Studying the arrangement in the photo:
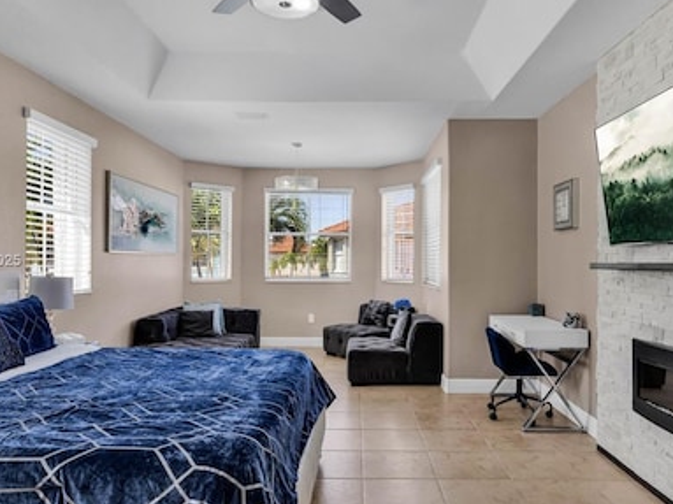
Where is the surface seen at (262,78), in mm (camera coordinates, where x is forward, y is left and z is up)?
(4542, 627, 1502)

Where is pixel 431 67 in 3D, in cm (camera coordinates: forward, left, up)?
(442, -82, 157)

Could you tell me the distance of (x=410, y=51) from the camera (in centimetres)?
439

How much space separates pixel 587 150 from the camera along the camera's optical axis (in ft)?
12.9

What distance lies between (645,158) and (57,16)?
11.6 ft

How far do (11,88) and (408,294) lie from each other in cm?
525

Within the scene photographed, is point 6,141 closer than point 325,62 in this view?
Yes

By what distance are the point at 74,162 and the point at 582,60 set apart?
13.6ft

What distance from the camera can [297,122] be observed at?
5.31 meters

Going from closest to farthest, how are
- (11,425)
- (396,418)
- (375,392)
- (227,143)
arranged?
(11,425) < (396,418) < (375,392) < (227,143)

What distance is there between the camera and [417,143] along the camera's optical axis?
20.3 ft

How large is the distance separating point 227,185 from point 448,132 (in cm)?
383

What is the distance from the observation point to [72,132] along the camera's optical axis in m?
4.47

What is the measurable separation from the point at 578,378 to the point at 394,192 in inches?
166

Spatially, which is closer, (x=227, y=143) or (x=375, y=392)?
(x=375, y=392)

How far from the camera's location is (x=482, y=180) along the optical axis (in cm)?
510

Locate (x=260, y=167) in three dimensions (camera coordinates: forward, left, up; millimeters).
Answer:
(7967, 1131, 1279)

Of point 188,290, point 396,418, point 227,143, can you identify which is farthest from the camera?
point 188,290

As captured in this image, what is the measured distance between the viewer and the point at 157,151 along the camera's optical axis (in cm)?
639

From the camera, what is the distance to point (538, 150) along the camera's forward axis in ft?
16.6

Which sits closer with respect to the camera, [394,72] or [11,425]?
[11,425]

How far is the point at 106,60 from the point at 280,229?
4476 millimetres

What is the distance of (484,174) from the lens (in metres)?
5.10
